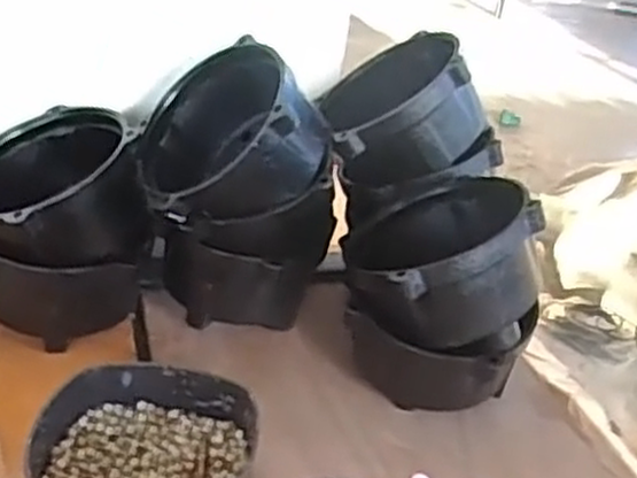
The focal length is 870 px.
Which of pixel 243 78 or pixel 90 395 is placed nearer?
pixel 90 395

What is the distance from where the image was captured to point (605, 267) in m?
1.698

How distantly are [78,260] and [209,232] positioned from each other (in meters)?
0.090

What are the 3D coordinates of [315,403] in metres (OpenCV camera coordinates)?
(-0.002, 0.114, 0.603)

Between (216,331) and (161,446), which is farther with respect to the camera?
(216,331)

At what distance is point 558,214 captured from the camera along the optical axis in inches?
70.41

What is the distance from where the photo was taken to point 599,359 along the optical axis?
4.801ft

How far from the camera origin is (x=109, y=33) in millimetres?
910

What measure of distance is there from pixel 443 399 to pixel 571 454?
92 millimetres

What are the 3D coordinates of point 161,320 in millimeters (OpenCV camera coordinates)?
(-122, 63, 678)

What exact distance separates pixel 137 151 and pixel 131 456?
0.686 feet

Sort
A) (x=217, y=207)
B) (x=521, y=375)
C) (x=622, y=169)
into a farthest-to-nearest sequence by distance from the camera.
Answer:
1. (x=622, y=169)
2. (x=521, y=375)
3. (x=217, y=207)

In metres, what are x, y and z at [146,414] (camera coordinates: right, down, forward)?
(-0.105, 0.107, 0.535)

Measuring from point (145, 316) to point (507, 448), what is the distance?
29.2 cm

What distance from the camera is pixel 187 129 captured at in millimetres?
654

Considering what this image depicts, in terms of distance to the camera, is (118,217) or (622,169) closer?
(118,217)

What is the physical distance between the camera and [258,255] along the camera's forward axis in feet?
1.987

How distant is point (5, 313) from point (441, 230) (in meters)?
0.312

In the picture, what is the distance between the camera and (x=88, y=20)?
900 mm

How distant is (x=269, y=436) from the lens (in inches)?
22.33

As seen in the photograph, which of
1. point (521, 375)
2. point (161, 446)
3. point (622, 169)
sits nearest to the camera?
point (161, 446)

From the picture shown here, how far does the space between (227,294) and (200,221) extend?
0.071m

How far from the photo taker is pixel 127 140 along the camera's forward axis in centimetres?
59.9
